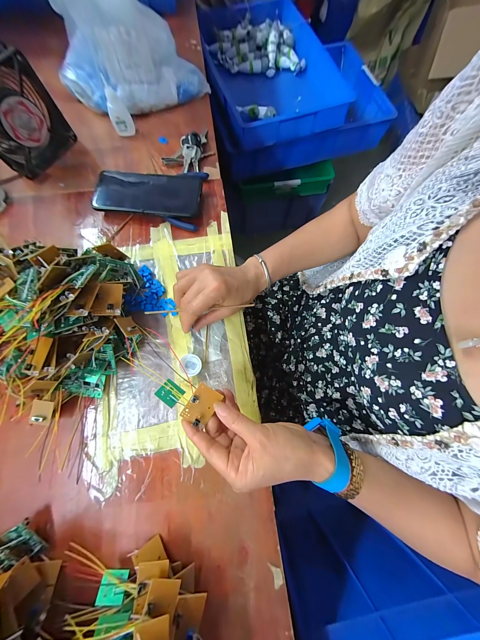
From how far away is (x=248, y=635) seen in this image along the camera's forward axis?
24.4 cm

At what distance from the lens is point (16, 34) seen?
580 millimetres

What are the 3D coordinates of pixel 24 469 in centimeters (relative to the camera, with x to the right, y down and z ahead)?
(-28.7, 19.9, 29.1)

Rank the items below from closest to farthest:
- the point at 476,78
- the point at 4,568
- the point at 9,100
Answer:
1. the point at 476,78
2. the point at 4,568
3. the point at 9,100

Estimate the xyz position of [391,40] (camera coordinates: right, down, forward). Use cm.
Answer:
(97.0, -179.2, 140.5)

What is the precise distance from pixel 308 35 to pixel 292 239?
1129 mm

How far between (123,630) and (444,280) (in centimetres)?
43.7

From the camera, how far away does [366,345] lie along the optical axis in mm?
237

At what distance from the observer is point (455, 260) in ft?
0.562

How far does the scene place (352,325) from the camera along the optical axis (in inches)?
10.08

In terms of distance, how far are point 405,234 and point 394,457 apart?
0.227 meters

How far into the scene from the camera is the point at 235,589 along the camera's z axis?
0.253 m

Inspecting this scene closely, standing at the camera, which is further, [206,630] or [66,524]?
[66,524]

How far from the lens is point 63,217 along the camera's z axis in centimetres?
39.2

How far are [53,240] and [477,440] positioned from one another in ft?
1.902

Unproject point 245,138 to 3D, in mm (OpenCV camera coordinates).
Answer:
(16, -566, 685)

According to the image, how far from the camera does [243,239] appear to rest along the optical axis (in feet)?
4.139

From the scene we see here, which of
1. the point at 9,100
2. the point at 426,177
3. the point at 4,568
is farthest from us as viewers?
the point at 9,100

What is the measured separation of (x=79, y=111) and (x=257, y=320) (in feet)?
1.878

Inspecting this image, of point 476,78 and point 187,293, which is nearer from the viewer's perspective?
point 476,78

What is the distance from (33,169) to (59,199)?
7.7cm

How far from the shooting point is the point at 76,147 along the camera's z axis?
43.3 centimetres

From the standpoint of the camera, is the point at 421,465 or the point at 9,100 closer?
the point at 421,465
